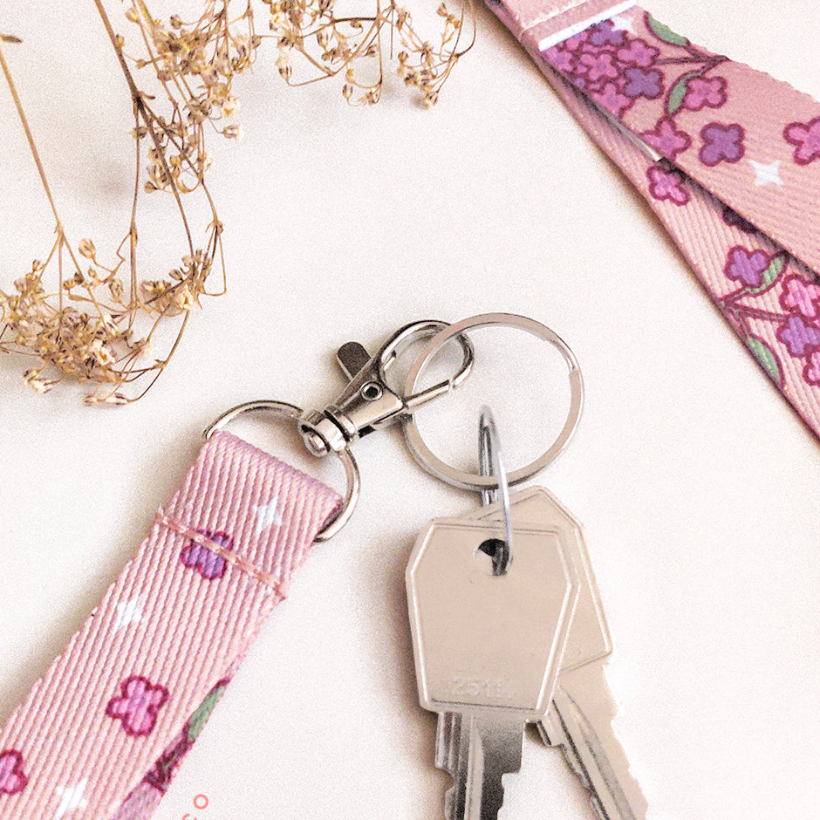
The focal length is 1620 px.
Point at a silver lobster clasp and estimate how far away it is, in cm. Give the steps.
Position in the image: (374, 392)
Edge pixels: (305, 441), (464, 335)
Apparent size = sqrt((464 - 305)^2 + (441 - 335)^2) = 191 px
Physical size: about 2.7 cm
Depth = focal length * physical size / apparent size = 1620 * 2.7 / 191 = 22.9 cm
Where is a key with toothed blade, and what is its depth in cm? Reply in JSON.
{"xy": [484, 671], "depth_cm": 22.1}
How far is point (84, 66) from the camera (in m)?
0.25
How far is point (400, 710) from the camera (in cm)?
22.4
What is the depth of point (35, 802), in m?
0.22
